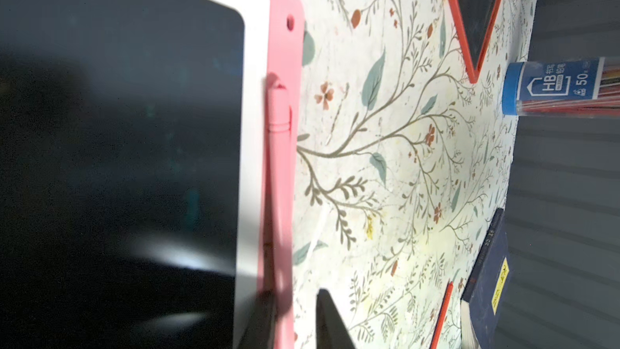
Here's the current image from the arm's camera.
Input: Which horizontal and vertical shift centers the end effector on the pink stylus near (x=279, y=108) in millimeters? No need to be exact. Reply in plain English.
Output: The in-plane displacement between the gripper axis and the pink stylus near (x=279, y=108) amounts to 5 mm to the left and 62 mm up.
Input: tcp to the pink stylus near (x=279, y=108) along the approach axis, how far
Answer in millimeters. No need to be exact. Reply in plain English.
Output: The axial distance from the jaws to the pink stylus near (x=279, y=108) is 19 mm.
